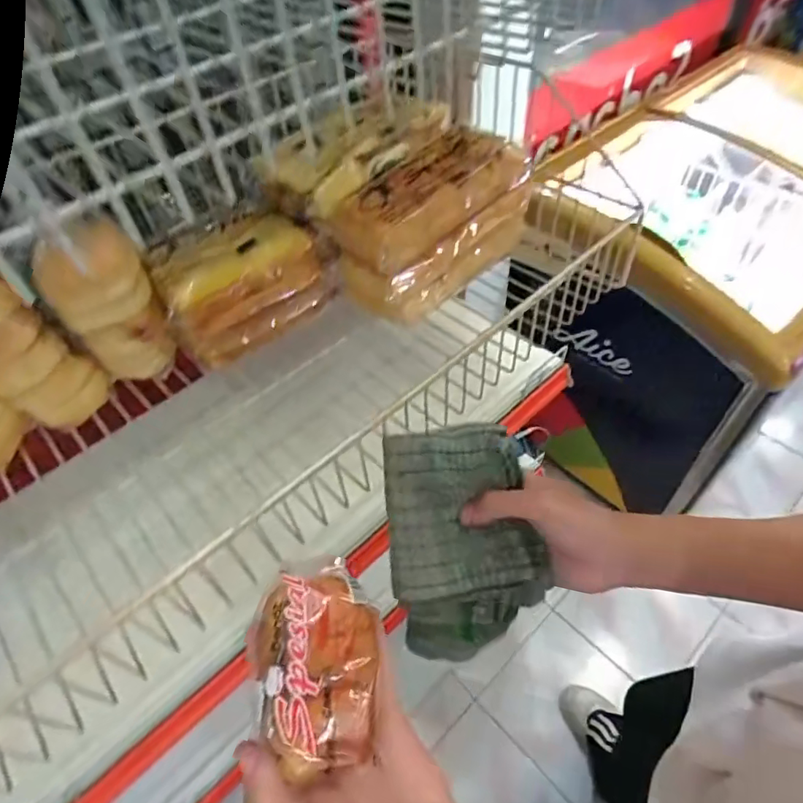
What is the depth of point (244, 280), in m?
0.550
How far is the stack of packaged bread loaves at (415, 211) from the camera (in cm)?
61.6
